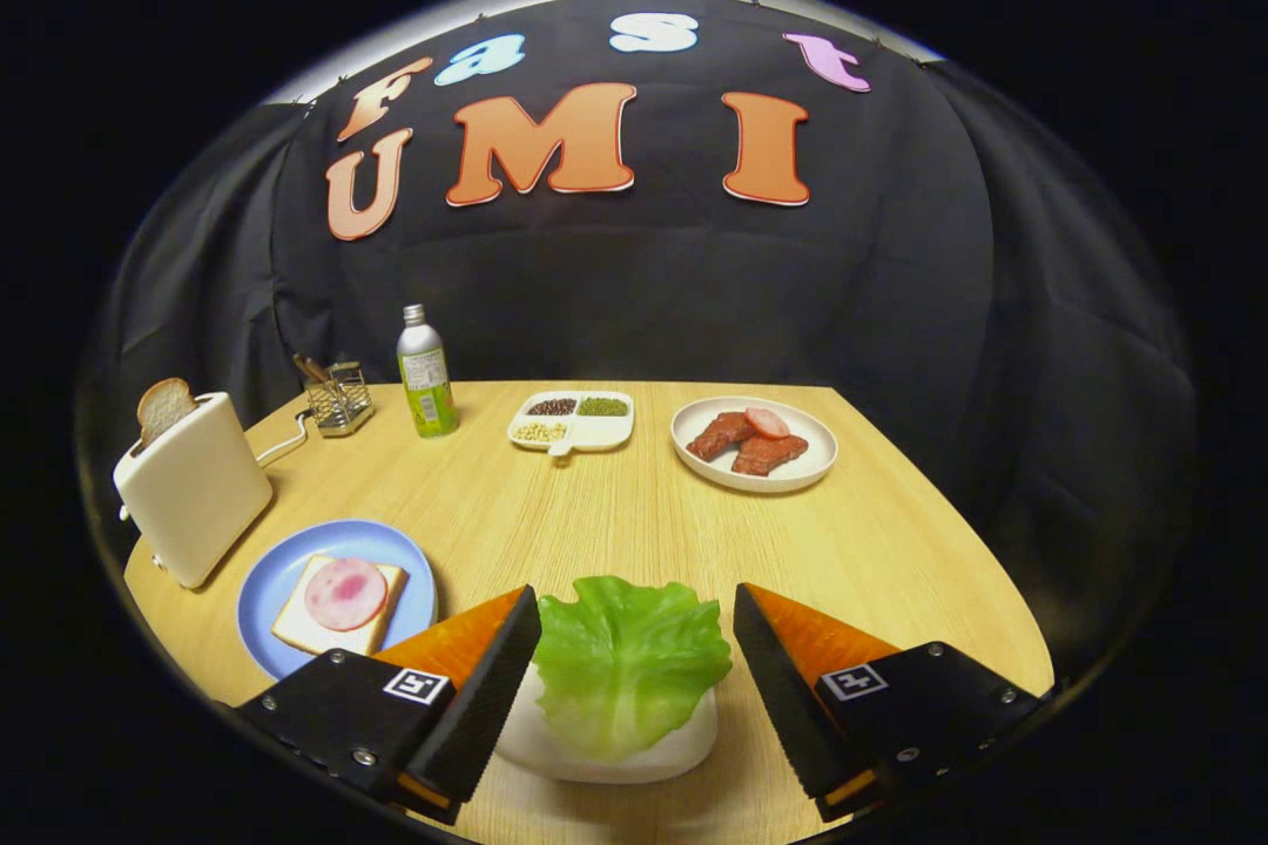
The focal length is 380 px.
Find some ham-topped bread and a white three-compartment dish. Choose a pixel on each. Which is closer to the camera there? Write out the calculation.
Ham-topped bread: pixel (341, 604), depth ≈ 18.8 cm
White three-compartment dish: pixel (573, 420), depth ≈ 49.0 cm
Comparison: 18.8 < 49.0
Closer to the camera: ham-topped bread
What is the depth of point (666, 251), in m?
0.600
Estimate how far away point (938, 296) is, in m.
0.537
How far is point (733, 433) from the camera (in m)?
0.433
